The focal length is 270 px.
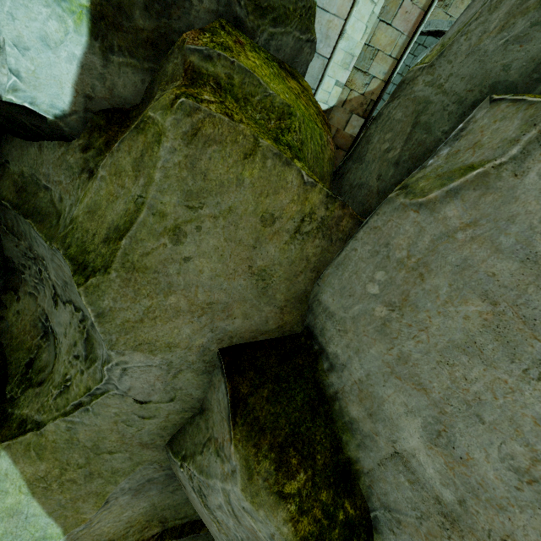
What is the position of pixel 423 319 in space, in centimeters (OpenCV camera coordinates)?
(85, 28, 151)

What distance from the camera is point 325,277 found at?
204 centimetres

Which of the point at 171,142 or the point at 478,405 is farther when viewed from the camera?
the point at 171,142

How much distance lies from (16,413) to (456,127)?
4.68 meters

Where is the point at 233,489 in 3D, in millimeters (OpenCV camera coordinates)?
(-256, 1523, 1885)

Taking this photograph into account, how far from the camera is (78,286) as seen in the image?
1.79 m

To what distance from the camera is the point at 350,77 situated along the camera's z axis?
624 cm

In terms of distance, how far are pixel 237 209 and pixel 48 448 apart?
2846mm

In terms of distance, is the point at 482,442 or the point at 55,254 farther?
the point at 55,254

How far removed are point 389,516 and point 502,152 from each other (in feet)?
7.12

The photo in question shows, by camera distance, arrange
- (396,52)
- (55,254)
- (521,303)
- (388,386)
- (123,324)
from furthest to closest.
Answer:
(396,52)
(55,254)
(123,324)
(388,386)
(521,303)

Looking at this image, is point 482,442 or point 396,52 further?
point 396,52

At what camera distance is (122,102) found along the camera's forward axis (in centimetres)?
215

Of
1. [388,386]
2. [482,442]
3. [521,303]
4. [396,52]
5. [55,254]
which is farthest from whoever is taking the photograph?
[396,52]

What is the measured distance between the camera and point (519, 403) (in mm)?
1229

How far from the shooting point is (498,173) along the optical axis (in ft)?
3.99

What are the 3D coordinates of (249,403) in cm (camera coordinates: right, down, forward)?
(-15, 97, 197)

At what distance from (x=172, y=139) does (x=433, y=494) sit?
8.49 ft

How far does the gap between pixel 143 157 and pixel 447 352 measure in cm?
216

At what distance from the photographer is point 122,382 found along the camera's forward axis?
2.20m

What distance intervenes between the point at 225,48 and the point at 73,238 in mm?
1778

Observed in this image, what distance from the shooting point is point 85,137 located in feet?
6.68

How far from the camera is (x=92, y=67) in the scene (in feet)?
6.03
